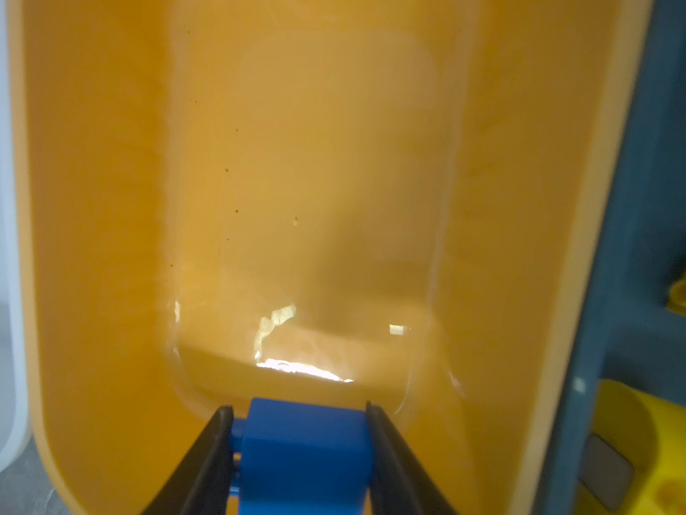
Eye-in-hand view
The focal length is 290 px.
Measured point to point, point (37, 97) and the blue brick at pixel (304, 449) are 130 mm apart.
In camera coordinates, the blue brick at pixel (304, 449) has a depth of 79 mm.
The depth at point (456, 288) is 129 mm.
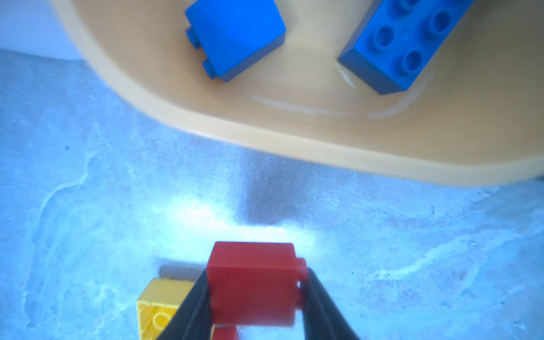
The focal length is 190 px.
Measured point to point, point (421, 94) and the glossy red brick at pixel (251, 282) are 124 mm apart.
In camera coordinates, point (140, 316) has a depth of 124 mm.
The depth at the glossy red brick at pixel (251, 282) is 80 mm.
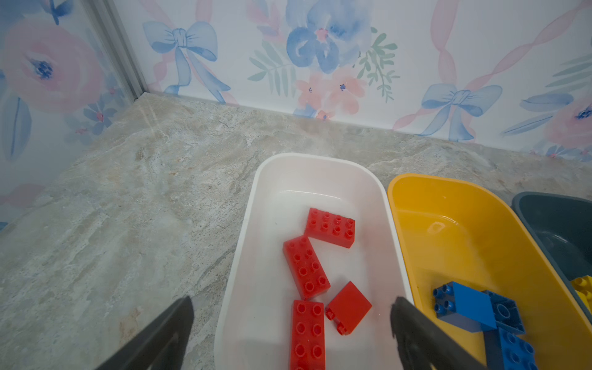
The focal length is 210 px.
Measured point to point, the white tub at pixel (320, 192) and point (487, 159) are 386 mm apart.
In camera coordinates, the white tub at pixel (320, 192) has a depth of 318 mm.
The depth at point (277, 234) is 279 mm.
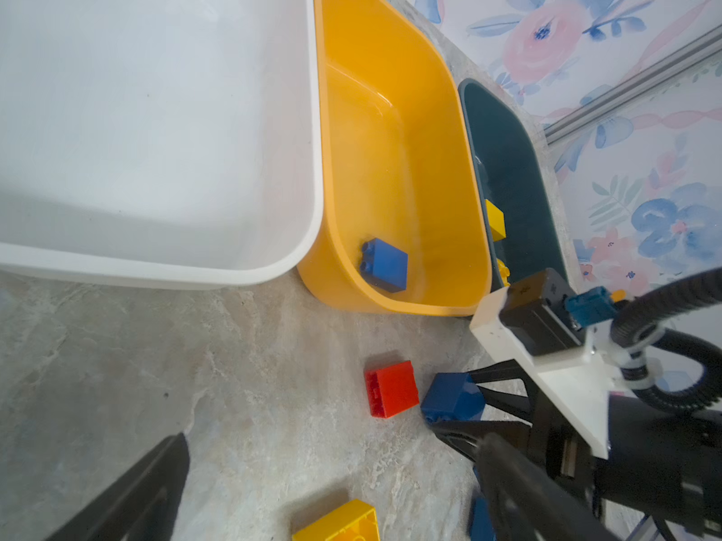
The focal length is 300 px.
Measured point to point, the blue lego at pixel (385, 265) and point (673, 293) are 159 mm apart.
In camera coordinates, the blue lego at pixel (385, 265) has a depth of 250 mm.
The depth at point (98, 313) is 136 mm.
